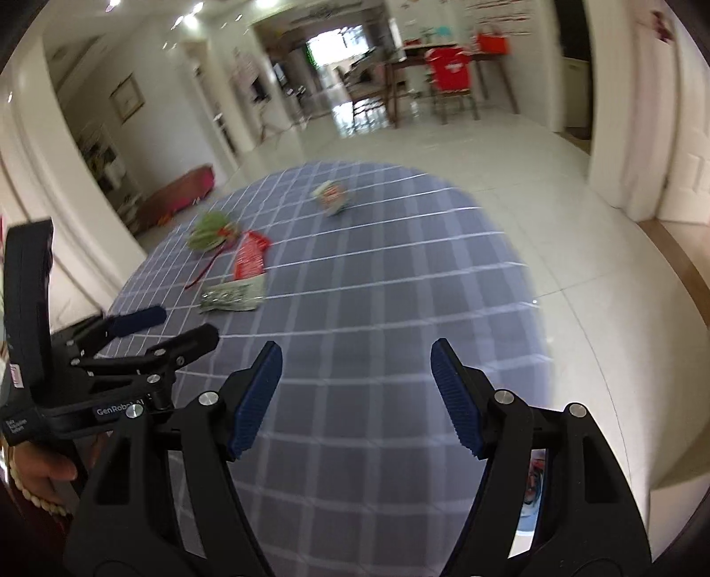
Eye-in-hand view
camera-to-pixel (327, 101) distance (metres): 4.29
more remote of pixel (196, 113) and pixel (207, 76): pixel (207, 76)
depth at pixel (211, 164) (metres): 2.72
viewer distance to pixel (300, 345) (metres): 0.18
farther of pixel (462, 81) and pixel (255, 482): pixel (462, 81)
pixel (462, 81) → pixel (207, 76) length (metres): 3.39
